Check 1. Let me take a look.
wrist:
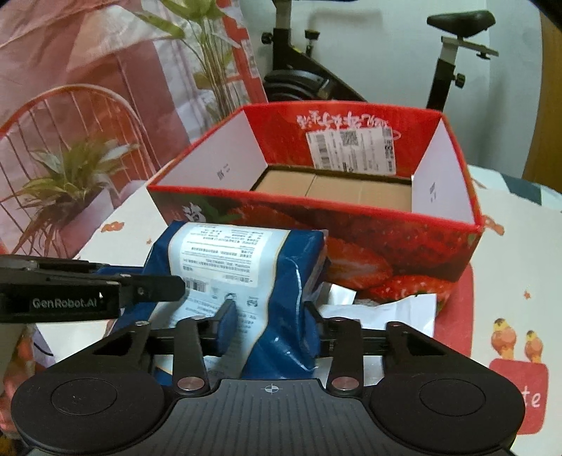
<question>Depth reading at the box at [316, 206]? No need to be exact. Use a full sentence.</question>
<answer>The camera sees the box at [316, 206] at a depth of 18 cm.</answer>
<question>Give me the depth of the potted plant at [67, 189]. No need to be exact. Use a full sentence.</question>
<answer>From the lens, the potted plant at [67, 189] is about 38 cm away.</answer>
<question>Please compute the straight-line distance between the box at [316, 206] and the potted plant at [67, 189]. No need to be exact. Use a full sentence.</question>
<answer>The box at [316, 206] and the potted plant at [67, 189] are 47 cm apart.</answer>
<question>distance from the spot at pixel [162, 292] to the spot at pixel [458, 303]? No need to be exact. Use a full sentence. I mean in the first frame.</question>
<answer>The distance from the spot at pixel [162, 292] to the spot at pixel [458, 303] is 28 cm.</answer>
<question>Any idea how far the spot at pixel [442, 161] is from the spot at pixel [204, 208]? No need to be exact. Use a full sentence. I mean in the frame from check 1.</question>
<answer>From the spot at pixel [442, 161] to the spot at pixel [204, 208] it is 25 cm.</answer>
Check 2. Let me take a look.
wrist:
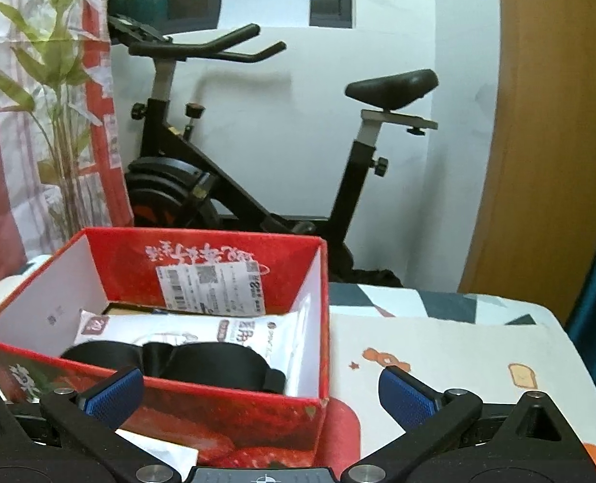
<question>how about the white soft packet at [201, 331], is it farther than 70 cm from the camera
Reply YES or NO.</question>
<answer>NO.</answer>
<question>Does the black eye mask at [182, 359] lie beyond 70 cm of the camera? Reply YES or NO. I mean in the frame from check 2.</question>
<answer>NO.</answer>
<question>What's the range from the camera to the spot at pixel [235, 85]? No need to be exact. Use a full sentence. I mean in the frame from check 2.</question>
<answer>The distance from the camera to the spot at pixel [235, 85] comes out to 114 cm.</answer>
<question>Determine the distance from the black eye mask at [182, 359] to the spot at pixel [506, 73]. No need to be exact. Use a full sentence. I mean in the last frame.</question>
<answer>The spot at pixel [506, 73] lies at a distance from the black eye mask at [182, 359] of about 69 cm.</answer>
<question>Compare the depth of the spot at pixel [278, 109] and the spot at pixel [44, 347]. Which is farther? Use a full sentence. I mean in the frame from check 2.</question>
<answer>Between the spot at pixel [278, 109] and the spot at pixel [44, 347], the object deeper in the scene is the spot at pixel [278, 109].</answer>
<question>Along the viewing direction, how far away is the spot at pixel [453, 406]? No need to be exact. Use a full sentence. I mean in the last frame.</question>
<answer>Judging by eye, the spot at pixel [453, 406] is 8 cm from the camera.</answer>
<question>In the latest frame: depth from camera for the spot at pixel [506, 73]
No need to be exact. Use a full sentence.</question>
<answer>The camera is separated from the spot at pixel [506, 73] by 54 cm.</answer>
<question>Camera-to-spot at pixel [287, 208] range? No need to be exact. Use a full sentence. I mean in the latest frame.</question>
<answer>The scene depth at the spot at pixel [287, 208] is 130 cm.</answer>
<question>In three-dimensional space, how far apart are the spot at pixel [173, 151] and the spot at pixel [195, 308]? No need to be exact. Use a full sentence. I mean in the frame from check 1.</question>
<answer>In the real scene, the spot at pixel [173, 151] and the spot at pixel [195, 308] are separated by 56 cm, point to point.</answer>
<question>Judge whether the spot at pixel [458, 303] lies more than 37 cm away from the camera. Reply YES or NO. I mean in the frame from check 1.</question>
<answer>NO.</answer>
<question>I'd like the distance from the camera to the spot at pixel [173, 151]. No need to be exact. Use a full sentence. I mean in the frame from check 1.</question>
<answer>From the lens, the spot at pixel [173, 151] is about 60 cm away.</answer>
